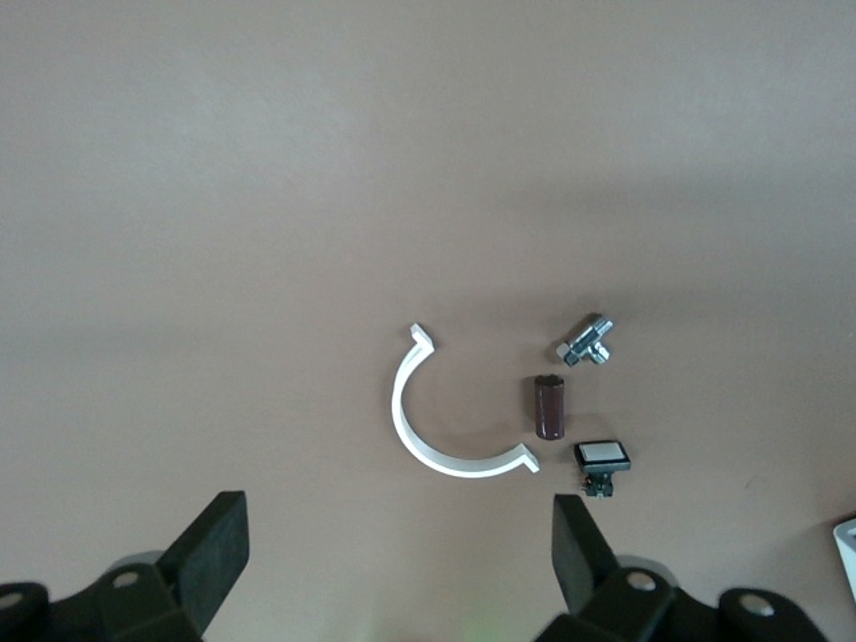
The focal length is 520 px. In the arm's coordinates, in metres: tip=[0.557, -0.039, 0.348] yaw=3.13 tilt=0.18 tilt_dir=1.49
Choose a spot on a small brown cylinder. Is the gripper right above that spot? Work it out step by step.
Small brown cylinder: at (549, 384)
Going straight down, the gripper lands at: (425, 293)
Error right in the image ≈ 0.119 m
Error up in the image ≈ -0.090 m
Image right, in the arm's axes = (cos(yaw), sin(yaw)) = (cos(3.13), sin(3.13)) = (-1.000, 0.012)
Image up, in the arm's axes = (-sin(yaw), cos(yaw)) = (-0.012, -1.000)
Move = error right × image right + error up × image up = 0.119 × (-1.000, 0.012) + (-0.090) × (-0.012, -1.000) = (-0.118, 0.091) m
Goal = tip + move = (0.557, -0.039) + (-0.118, 0.091) = (0.439, 0.052) m
Distance to move = √((-0.118)² + 0.091²) = 0.149 m
Lined up (within 0.02 m)? 0.149 ≥ 0.02, so no
